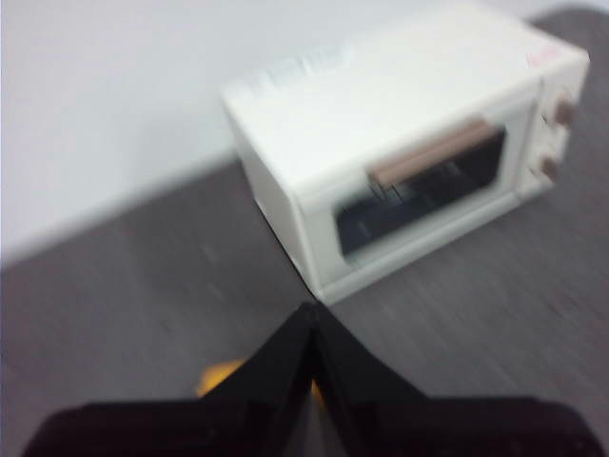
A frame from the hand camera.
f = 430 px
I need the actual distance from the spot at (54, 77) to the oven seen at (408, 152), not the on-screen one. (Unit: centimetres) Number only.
49

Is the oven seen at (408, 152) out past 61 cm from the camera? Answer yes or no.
No

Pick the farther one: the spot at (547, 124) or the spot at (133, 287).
spot at (133, 287)

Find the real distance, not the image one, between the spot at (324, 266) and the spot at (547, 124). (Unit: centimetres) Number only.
30

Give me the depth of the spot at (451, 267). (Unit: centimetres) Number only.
56

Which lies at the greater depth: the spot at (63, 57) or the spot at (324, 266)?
spot at (63, 57)

